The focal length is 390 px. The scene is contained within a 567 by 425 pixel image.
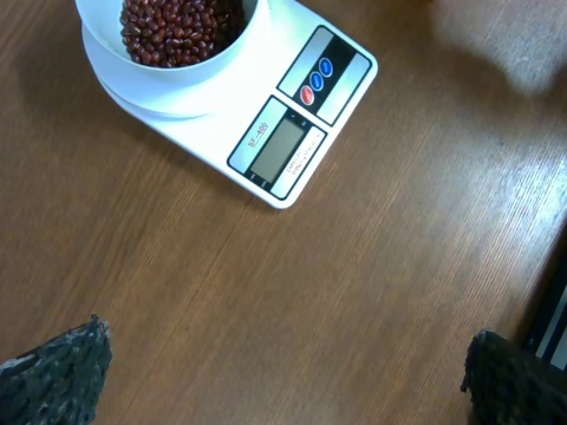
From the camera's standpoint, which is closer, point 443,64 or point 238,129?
point 238,129

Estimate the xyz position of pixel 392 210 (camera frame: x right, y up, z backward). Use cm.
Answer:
(9.3, 0.1, -32.4)

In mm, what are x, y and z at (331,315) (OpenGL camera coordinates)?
(39, -85, -314)

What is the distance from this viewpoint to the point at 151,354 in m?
0.307

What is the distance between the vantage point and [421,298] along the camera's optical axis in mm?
318

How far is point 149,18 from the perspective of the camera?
0.919 feet

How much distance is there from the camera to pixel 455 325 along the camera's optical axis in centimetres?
31.6

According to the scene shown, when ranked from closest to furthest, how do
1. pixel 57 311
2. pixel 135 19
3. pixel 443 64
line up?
pixel 135 19
pixel 57 311
pixel 443 64

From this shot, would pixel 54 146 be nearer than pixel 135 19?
No

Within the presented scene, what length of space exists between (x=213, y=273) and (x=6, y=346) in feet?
0.559

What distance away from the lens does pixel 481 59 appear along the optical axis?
13.42 inches

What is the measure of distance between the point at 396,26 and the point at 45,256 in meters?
0.358

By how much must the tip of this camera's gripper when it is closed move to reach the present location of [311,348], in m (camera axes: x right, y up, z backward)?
(0.021, -0.077, -0.216)

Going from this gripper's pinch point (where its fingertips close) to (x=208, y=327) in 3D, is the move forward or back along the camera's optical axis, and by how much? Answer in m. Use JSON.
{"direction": "forward", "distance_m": 0.215}

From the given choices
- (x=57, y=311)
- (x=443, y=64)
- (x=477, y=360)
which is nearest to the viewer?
(x=477, y=360)

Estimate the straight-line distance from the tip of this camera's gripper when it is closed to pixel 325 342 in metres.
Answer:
0.231

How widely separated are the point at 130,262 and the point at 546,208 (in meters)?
0.359

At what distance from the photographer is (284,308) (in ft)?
1.029

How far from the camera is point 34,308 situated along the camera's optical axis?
0.308 m

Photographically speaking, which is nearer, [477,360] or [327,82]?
[477,360]

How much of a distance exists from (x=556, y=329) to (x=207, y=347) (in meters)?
0.282

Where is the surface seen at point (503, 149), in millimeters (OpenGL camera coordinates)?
(196, 56, -333)

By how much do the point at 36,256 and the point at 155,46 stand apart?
19.2 centimetres

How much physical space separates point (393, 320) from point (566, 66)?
282mm

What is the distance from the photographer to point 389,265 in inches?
12.58

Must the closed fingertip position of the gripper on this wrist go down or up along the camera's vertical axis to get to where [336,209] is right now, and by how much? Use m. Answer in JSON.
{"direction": "up", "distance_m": 0.036}

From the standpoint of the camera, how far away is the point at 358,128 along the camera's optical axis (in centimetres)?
33.1
